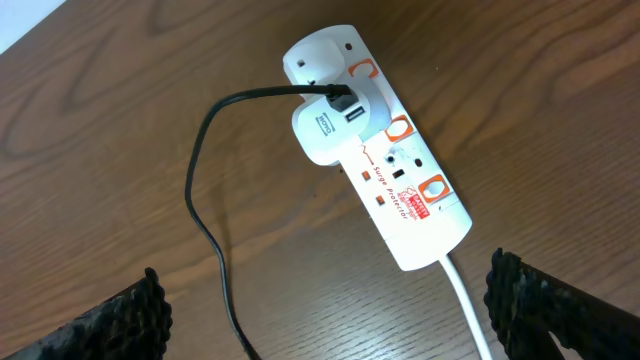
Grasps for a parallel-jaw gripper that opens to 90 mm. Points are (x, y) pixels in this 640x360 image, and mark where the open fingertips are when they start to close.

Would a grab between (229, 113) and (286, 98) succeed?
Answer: No

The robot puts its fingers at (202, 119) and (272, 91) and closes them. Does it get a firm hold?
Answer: No

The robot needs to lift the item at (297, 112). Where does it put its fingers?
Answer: [[248, 144], [329, 51]]

